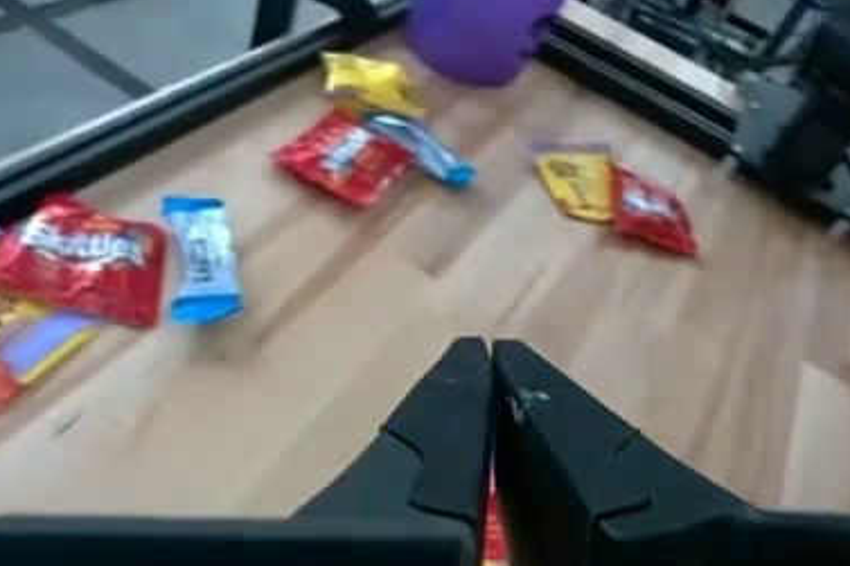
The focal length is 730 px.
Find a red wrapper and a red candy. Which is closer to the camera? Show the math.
Red wrapper: pixel (341, 156), depth ≈ 47.6 cm
Red candy: pixel (75, 258), depth ≈ 35.1 cm
Compare the depths: 35.1 < 47.6
Closer to the camera: red candy
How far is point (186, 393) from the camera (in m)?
0.333
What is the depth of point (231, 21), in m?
2.275
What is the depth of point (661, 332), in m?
0.463
